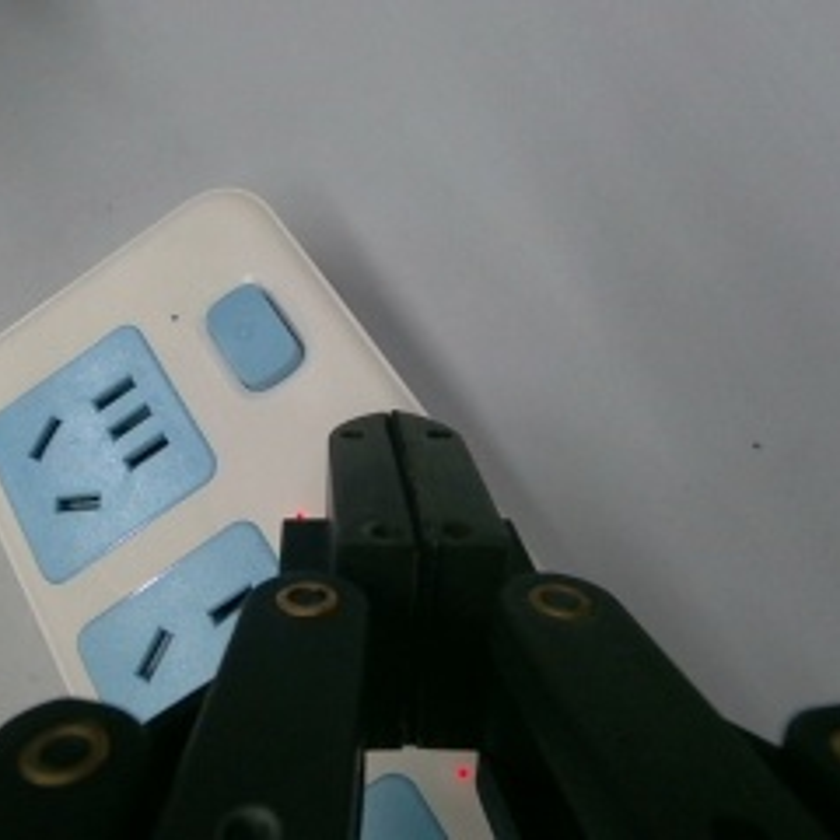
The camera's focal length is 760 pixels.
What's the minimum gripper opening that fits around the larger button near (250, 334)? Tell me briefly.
11 mm, roughly.
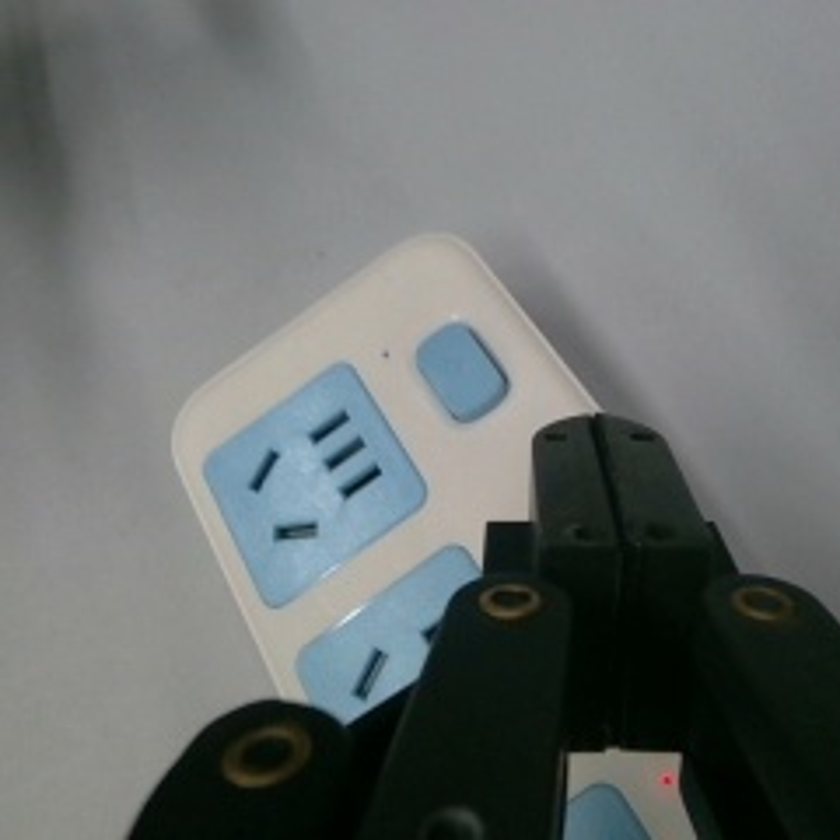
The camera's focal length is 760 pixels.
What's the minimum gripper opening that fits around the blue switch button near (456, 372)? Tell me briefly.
12 mm, roughly.
